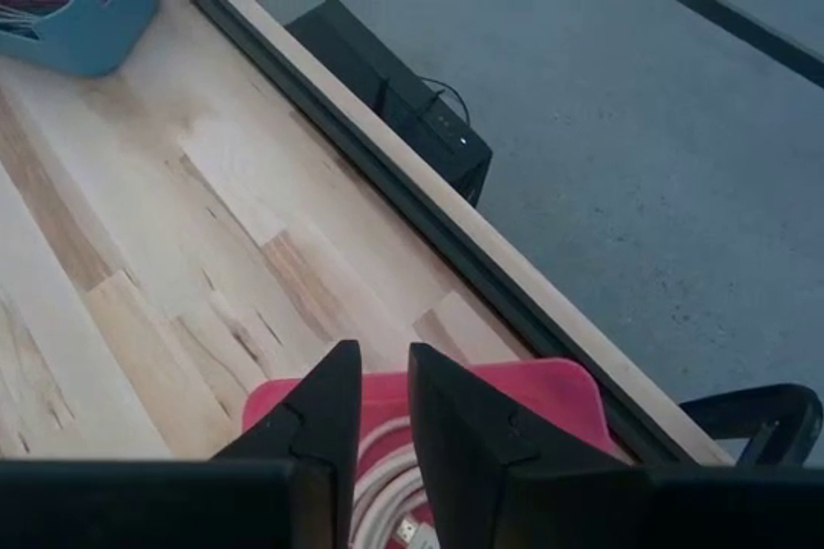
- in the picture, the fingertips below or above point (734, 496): above
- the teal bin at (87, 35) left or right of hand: left
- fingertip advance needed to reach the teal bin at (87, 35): 357 mm
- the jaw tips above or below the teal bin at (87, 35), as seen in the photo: below
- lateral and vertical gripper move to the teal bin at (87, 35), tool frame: 221 mm left, 100 mm up
